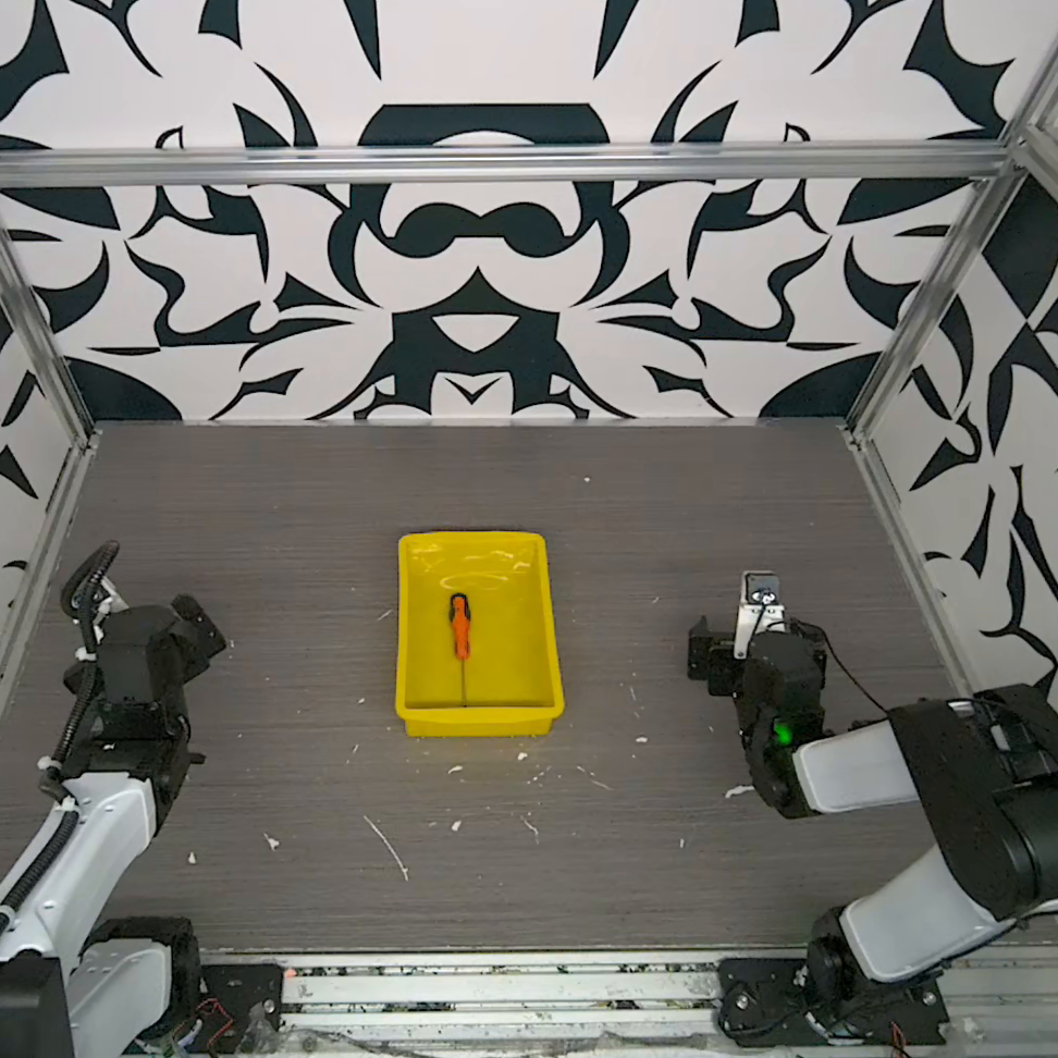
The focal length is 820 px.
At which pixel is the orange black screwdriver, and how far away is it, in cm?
(459, 607), 100.1 cm
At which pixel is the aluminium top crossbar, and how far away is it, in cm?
(181, 164), 95.5 cm
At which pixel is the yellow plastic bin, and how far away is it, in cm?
(512, 689), 96.7 cm
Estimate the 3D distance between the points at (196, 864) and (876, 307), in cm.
109.5
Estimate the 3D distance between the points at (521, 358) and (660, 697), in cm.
51.2
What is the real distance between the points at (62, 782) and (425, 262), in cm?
75.5
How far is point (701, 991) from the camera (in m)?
0.764
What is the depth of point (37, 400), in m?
1.191
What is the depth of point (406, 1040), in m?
0.743
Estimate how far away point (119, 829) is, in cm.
55.6
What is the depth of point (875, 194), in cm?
101.2
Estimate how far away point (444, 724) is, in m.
0.902
